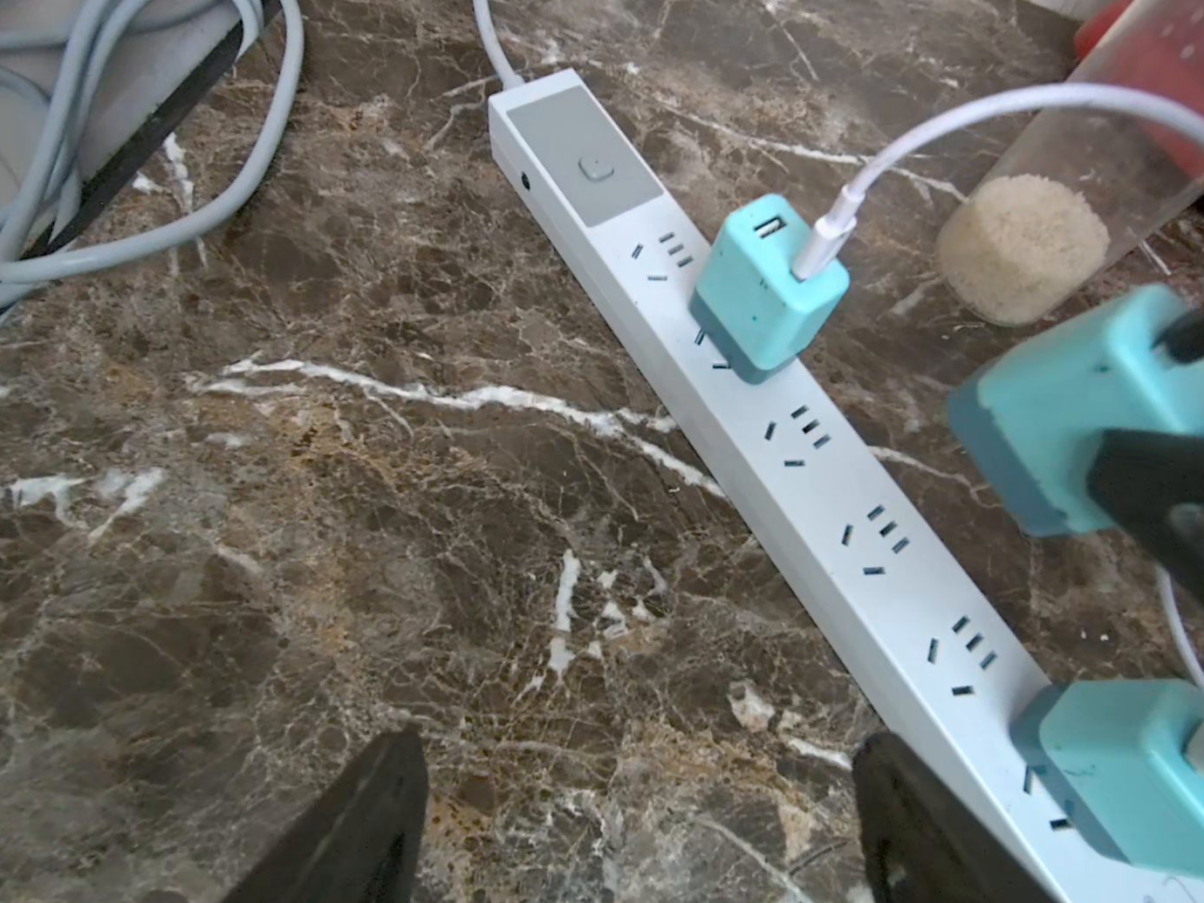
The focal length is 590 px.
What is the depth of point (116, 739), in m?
0.172
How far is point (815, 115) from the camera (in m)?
0.323
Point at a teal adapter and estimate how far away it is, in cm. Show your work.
Location: (1103, 736)
Edges: (1140, 865), (1182, 681)
Size in pixels = √((1182 - 1140)² + (865 - 681)²) = 189 px
Real size ≈ 4.9 cm
Distance from the camera = focal length × real size / size in pixels = 590 × 4.9 / 189 = 15.3 cm
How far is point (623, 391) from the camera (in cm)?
23.9
